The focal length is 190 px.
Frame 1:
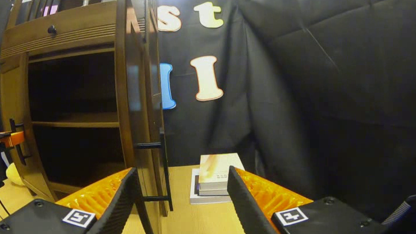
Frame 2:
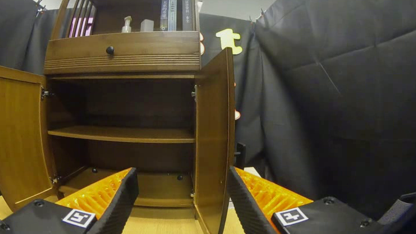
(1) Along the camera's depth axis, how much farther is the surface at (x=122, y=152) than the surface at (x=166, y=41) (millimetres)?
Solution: approx. 345 mm
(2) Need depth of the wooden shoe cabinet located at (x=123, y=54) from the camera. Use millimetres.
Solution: approx. 497 mm
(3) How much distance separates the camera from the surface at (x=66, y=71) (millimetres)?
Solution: approx. 457 mm
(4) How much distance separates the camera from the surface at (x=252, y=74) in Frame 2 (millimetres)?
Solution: approx. 1379 mm
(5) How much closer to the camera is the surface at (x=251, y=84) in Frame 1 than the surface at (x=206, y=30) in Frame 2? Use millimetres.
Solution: 201 mm
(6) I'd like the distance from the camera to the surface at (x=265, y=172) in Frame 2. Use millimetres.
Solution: approx. 1308 mm
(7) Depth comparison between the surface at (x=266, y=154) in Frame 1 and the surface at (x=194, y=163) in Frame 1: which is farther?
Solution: the surface at (x=194, y=163) in Frame 1
